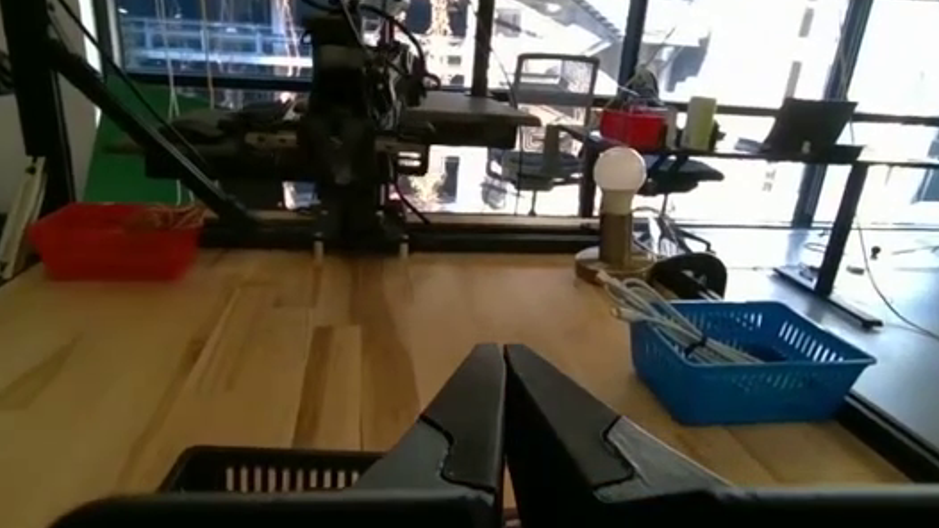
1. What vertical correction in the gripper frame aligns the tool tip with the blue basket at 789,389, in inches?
The gripper should go 7.0in down.
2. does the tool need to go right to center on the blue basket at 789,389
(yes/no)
Yes.
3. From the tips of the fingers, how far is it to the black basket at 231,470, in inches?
roughly 9.1in
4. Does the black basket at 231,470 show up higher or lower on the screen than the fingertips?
The black basket at 231,470 is lower in the frame.
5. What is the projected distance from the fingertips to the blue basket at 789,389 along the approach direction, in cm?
The blue basket at 789,389 is 27.0cm ahead.
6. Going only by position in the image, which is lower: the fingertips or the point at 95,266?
In the image, the fingertips appear lower than the point at 95,266.
